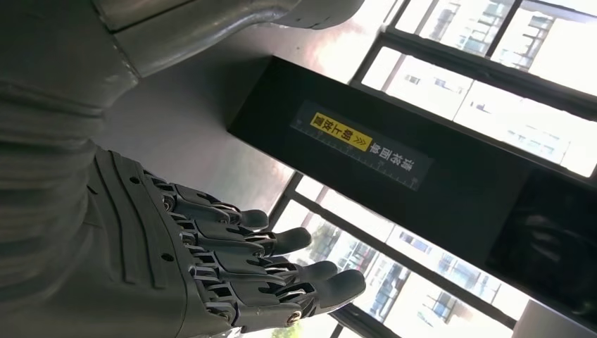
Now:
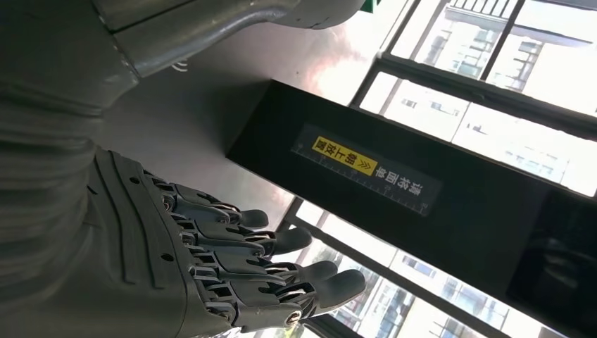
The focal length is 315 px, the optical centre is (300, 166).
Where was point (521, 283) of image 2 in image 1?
[504, 256]
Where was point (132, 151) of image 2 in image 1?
[136, 125]
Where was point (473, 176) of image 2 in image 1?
[466, 154]
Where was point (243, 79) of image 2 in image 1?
[244, 54]
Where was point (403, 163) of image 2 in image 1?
[397, 139]
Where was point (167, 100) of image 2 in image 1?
[169, 75]
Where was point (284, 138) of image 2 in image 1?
[284, 114]
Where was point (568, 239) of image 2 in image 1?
[551, 216]
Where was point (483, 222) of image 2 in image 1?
[472, 199]
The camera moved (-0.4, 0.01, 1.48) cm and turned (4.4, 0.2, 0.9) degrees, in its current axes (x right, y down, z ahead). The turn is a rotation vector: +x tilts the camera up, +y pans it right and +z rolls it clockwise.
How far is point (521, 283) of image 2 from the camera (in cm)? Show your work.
Match in image 1: (504, 256)
Lens distortion: small
Corrected for the turn = (504, 256) rotated by (-4.4, -0.2, -0.9) degrees = (509, 279)
Parallax in x = 509 − 521 = -12 px
Pixels from centre = 509 − 300 = 209 px
Depth = (focal length × move right − pixels from centre × move ahead) / parallax = (315 × (-0.4) − 209 × 1.48) / (-12) = (-126 − 309.32) / (-12) = -435.32 / (-12) = 36.3 cm
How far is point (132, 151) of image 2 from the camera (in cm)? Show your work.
Match in image 1: (136, 125)
Lens distortion: small
Corrected for the turn = (136, 125) rotated by (-4.4, -0.2, -0.9) degrees = (135, 152)
Parallax in x = 135 − 132 = 3 px, too small to triangulate
Estimated depth ≈ 33.6 cm
